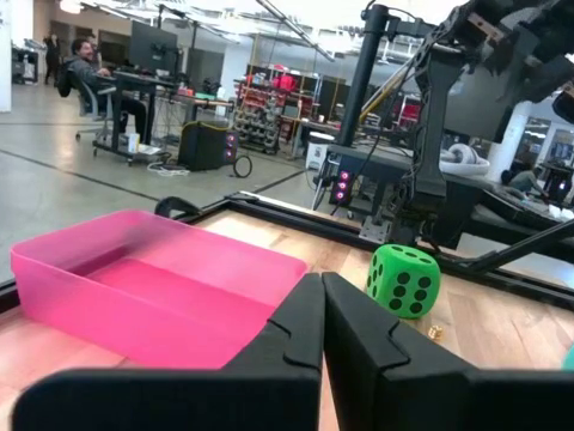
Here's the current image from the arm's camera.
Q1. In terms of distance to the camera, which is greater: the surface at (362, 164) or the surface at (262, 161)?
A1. surface at (262, 161)

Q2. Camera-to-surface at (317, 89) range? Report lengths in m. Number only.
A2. 4.825

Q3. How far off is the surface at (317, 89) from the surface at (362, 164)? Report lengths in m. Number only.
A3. 3.985

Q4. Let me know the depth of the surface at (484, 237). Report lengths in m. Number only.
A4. 1.014

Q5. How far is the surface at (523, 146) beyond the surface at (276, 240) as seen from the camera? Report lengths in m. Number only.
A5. 3.544

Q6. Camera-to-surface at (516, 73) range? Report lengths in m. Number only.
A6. 0.419

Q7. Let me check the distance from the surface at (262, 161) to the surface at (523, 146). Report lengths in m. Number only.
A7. 3.078

